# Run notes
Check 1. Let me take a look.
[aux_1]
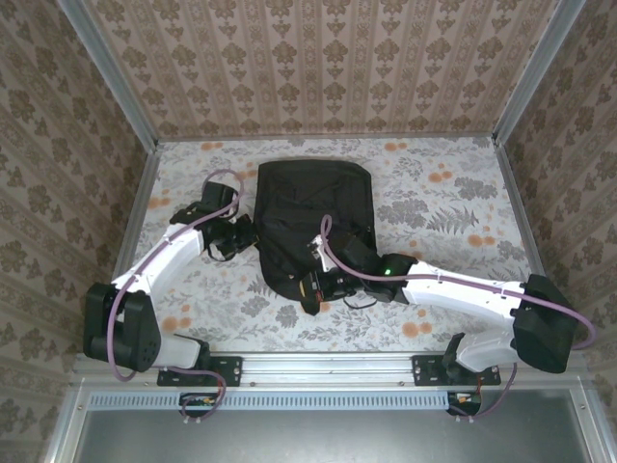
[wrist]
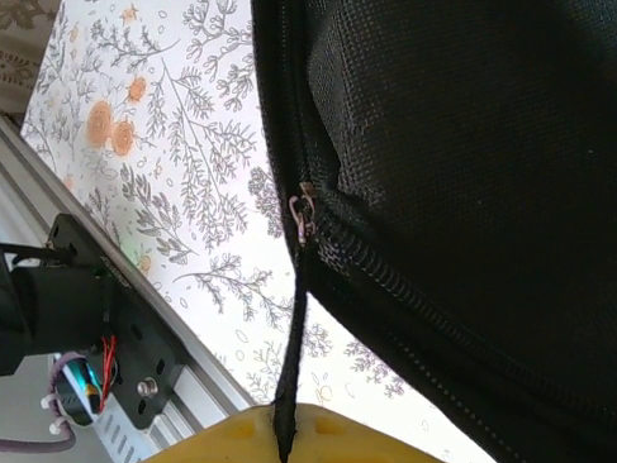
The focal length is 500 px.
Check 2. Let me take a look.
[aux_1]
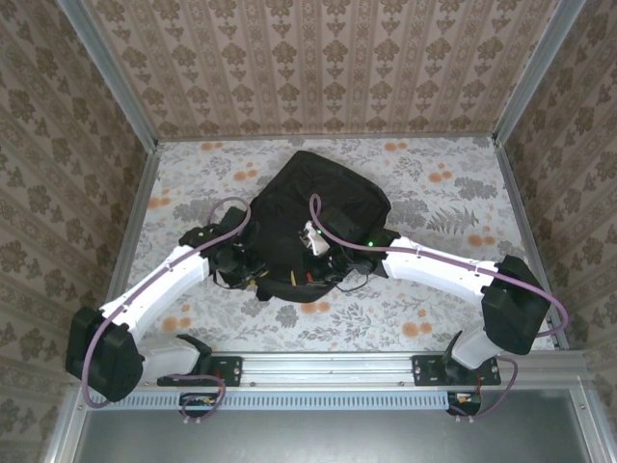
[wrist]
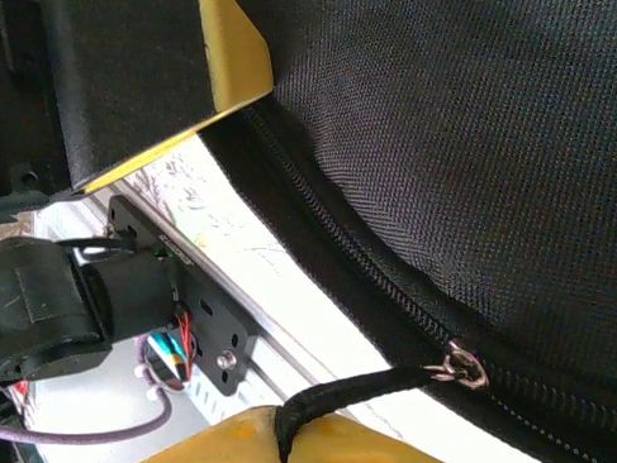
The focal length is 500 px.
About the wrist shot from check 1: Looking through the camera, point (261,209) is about 11.3 inches away.
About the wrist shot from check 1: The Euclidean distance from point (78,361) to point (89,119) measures 8.2 inches.
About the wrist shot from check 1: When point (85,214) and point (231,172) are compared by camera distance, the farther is point (85,214).
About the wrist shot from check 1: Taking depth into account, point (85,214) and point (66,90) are 4.9 inches apart.
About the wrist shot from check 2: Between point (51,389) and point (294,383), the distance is 21.2 inches.
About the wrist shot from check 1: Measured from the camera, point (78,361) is 16.0 inches away.
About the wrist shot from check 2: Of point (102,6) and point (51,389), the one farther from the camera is point (51,389).
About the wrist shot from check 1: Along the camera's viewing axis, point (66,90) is 17.4 inches out.
